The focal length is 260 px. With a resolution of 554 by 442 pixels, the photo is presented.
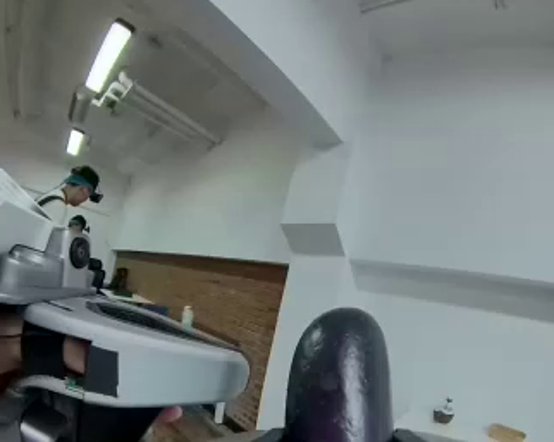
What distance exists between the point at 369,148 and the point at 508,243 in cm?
104.9

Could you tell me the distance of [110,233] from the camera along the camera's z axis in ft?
20.182

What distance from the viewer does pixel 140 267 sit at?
4.656 m

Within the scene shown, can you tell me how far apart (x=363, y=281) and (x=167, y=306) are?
112.28 inches

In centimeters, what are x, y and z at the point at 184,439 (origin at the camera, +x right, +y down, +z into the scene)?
(-82.8, 160.6, 156.0)

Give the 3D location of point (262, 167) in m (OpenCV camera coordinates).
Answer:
(-0.144, -0.511, 2.609)

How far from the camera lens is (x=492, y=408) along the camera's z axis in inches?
27.94

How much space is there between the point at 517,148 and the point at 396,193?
28.00 inches

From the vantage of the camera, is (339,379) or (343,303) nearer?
(339,379)

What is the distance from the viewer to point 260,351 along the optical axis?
192.8cm

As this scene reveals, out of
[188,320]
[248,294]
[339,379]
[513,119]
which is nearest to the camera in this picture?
[339,379]

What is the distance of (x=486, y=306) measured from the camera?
952mm

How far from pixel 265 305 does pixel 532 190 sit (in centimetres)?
197.5

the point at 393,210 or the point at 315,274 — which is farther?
the point at 315,274

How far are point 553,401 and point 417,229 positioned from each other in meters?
1.110

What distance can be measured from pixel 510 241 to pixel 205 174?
3.296 m

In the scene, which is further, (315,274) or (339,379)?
(315,274)

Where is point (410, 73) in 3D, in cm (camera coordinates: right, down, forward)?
(90.9, -116.6, 176.2)

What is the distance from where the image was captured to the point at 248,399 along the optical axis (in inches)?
71.84

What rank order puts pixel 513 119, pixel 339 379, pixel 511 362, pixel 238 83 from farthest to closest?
1. pixel 238 83
2. pixel 513 119
3. pixel 511 362
4. pixel 339 379

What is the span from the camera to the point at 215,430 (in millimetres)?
1765

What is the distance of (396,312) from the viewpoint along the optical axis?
4.170 ft

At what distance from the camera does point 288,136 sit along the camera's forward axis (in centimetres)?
252.7
